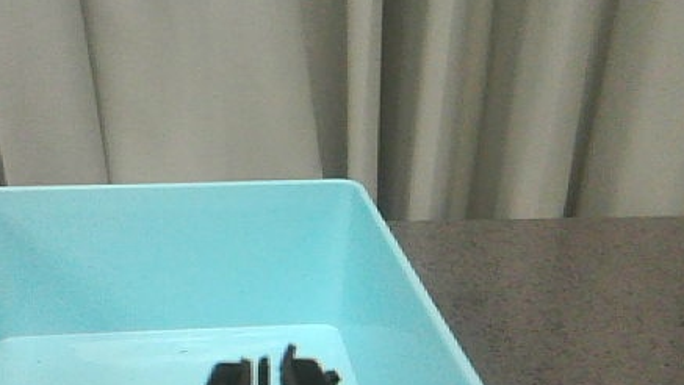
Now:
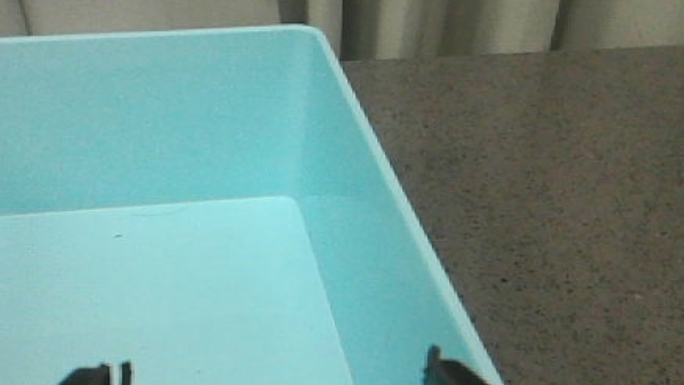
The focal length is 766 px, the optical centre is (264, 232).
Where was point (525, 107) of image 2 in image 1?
[541, 261]
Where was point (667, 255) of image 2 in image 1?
[671, 383]
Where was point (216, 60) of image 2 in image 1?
[272, 206]
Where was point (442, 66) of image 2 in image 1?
[466, 227]
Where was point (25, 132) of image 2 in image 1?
[112, 262]
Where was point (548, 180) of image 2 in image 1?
[562, 320]
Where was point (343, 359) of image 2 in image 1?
out of view
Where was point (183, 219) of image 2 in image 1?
[239, 341]
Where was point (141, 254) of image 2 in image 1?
[203, 367]
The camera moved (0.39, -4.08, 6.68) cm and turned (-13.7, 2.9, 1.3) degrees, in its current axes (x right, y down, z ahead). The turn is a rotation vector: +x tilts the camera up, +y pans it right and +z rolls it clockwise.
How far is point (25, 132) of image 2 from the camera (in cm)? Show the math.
Same point in image 1: (112, 262)
Lens distortion: small
Without the rotation = (112, 262) rotated by (13.7, -2.9, -1.3) degrees = (66, 80)
Disparity in y = 80 - 132 = -52 px
Pixels from centre = 80 - 232 = -152 px
Depth = (focal length * move down - pixels from centre * move ahead) / disparity = (766 * (-4.08) - (-152) * 6.68) / (-52) = (-3125.28 - (-1015.36)) / (-52) = -2109.92 / (-52) = 40.6 cm
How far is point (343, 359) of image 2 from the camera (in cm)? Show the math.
Same point in image 1: out of view, so can't triangulate
Estimated depth: about 34.3 cm
